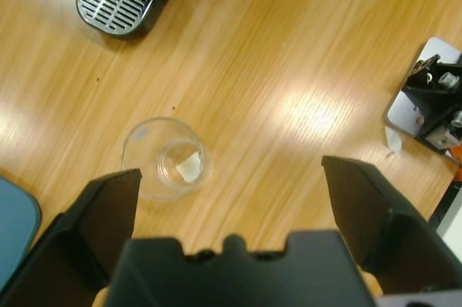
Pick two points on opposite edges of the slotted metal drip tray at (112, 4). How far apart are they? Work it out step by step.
Actual size ≈ 8.2 cm
Edge pixels: (77, 6), (150, 6)
Apparent size = 150 − 77 = 73 px
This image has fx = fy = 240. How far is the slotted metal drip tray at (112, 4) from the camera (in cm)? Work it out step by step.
Distance = focal length × actual size / apparent size = 240 × 8.2 / 73 = 27.0 cm
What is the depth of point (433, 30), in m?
0.265
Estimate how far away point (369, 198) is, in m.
0.084
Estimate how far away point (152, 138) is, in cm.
28.2
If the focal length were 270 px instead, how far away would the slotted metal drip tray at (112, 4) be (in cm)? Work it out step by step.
Distance = focal length × actual size / apparent size = 270 × 8.2 / 73 = 30.3 cm
